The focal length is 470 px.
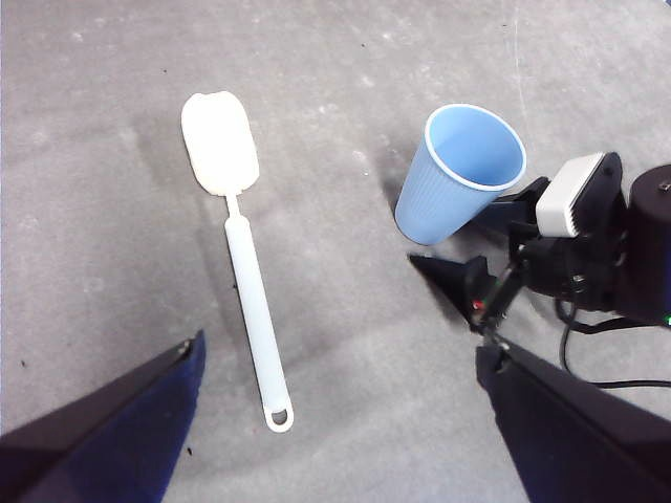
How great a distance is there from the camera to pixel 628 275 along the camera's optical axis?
0.282 m

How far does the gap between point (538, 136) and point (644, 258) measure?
0.331m

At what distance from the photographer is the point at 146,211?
0.391 meters

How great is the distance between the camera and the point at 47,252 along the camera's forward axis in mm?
356

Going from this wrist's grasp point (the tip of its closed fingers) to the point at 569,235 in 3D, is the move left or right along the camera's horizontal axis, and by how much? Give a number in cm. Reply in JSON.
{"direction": "right", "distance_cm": 13.5}

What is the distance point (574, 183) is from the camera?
0.288 metres

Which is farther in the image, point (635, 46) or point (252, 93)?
point (635, 46)

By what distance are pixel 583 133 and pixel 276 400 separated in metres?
0.491

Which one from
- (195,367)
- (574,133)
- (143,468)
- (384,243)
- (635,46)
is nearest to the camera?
(143,468)

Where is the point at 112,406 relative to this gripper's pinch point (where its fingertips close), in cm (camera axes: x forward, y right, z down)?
(-4.2, -4.4, 0.2)

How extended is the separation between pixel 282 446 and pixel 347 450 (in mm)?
46

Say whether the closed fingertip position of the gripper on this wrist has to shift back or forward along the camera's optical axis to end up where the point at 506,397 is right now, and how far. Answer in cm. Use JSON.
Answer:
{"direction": "back", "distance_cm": 1.7}

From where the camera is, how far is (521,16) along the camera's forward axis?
0.684 m

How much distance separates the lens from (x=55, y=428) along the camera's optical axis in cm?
8.3

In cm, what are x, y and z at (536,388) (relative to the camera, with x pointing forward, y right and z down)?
(10.1, 4.1, 2.9)

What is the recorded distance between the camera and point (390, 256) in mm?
428

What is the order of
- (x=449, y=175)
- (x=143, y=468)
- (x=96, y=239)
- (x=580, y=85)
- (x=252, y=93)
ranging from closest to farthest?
(x=143, y=468)
(x=449, y=175)
(x=96, y=239)
(x=252, y=93)
(x=580, y=85)

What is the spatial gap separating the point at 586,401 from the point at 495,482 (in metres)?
0.304

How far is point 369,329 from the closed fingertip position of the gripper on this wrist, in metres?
0.258

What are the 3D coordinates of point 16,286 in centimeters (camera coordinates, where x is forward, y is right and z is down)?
(33.9, -23.2, 2.4)

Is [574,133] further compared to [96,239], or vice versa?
[574,133]

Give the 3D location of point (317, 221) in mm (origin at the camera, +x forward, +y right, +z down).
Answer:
(428, -24, -28)

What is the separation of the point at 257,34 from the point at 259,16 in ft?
0.101

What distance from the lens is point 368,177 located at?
0.469 m

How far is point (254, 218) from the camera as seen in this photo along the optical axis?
41.4cm

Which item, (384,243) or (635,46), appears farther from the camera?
(635,46)

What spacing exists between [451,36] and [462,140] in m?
0.283
